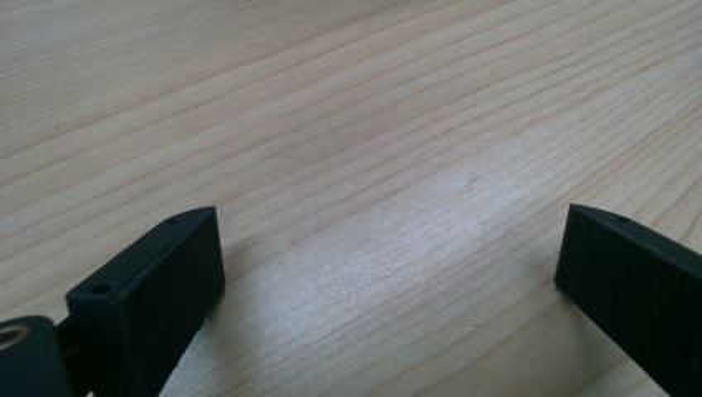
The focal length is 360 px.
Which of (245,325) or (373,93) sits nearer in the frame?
(245,325)

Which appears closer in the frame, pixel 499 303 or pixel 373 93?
pixel 499 303

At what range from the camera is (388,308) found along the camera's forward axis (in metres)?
0.085

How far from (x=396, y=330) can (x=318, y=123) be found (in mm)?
64

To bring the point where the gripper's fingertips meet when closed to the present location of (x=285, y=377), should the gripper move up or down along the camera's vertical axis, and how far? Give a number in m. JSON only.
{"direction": "down", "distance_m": 0.032}

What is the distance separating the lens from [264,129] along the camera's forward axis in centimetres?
11.0

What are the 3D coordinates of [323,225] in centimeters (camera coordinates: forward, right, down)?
(9.5, -0.7, 0.7)

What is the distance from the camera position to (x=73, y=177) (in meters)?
0.101

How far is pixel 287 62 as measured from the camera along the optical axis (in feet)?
0.412

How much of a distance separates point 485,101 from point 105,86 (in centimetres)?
12.6

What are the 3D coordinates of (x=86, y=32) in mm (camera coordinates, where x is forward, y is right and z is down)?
(137, -101, -64)

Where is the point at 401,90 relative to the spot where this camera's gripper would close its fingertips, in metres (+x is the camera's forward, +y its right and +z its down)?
(0.004, 0.007, -0.043)

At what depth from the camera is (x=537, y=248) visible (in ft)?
0.300

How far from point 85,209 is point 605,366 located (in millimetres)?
134

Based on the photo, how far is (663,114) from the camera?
0.367ft

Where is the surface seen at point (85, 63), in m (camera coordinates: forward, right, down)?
(0.126, -0.094, -0.048)

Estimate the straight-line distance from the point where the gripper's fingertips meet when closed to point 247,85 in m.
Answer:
0.064

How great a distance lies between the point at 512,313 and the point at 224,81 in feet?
0.362

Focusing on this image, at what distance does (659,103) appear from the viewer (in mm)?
114

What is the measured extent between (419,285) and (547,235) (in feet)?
0.120

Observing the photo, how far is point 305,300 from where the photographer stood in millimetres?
86

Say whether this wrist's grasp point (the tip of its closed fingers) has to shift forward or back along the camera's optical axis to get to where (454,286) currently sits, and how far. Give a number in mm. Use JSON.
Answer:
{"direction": "back", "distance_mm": 27}

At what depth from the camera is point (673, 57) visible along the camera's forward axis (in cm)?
12.5

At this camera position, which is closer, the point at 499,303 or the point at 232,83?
the point at 499,303

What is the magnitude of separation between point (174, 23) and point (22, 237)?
3.62 inches
